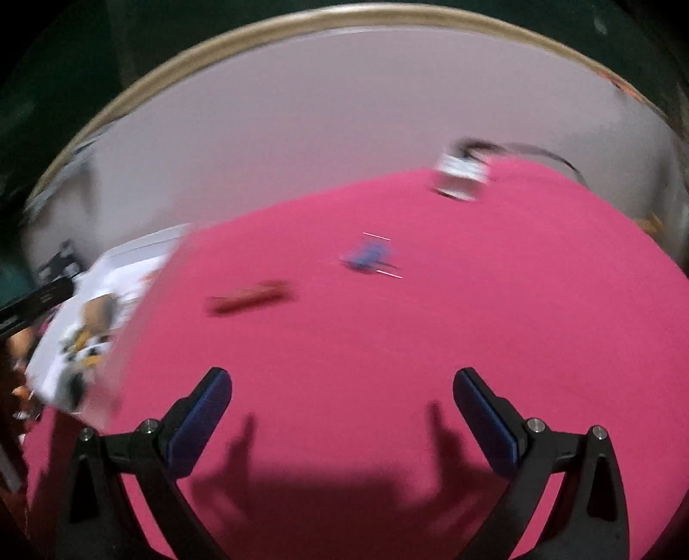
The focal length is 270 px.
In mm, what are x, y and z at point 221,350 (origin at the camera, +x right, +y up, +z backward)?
(-103, -52, -207)

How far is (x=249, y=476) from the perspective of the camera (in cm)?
12.5

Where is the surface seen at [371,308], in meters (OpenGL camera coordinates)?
(0.024, -0.014, -0.207)

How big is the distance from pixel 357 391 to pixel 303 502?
0.078 metres

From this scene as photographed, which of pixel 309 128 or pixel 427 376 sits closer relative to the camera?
pixel 427 376

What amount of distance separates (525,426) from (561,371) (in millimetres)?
107

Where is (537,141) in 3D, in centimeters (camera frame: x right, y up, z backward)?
(38.8, 29.5, -35.1)

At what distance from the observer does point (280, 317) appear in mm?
221

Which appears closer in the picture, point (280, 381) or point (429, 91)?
point (280, 381)

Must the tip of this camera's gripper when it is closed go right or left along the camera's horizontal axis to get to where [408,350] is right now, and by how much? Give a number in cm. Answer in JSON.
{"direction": "right", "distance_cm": 4.4}

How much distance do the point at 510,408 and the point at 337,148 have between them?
38.0 cm

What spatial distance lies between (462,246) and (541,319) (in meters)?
0.109

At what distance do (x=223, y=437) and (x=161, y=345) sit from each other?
137 mm

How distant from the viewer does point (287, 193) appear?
1.262ft

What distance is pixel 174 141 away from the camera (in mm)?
291

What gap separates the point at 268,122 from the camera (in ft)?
1.012

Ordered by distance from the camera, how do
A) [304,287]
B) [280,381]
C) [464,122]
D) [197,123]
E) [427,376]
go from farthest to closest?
1. [464,122]
2. [197,123]
3. [304,287]
4. [280,381]
5. [427,376]

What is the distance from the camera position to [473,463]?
0.348 feet

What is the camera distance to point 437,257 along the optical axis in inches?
9.23

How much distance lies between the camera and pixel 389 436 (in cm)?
13.2

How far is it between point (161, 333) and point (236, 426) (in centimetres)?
15.6

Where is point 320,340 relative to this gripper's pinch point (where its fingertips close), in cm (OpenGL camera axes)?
(-1.7, -0.1, -6.6)

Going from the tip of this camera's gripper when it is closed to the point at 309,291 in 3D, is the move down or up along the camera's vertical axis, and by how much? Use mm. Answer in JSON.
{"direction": "up", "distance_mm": 36}

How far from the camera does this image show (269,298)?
240mm

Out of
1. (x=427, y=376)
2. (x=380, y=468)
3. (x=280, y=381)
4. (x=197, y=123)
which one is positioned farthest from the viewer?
(x=197, y=123)

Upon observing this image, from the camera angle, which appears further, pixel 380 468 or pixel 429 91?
pixel 429 91

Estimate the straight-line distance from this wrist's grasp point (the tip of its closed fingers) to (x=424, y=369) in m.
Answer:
0.061
